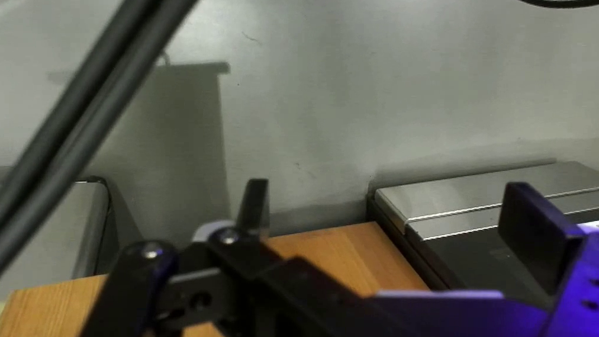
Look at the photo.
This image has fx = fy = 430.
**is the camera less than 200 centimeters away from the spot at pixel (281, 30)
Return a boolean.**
true

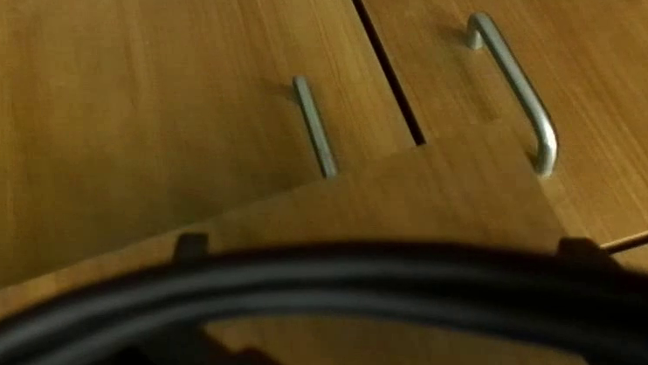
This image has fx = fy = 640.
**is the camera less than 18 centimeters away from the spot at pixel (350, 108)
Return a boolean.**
false

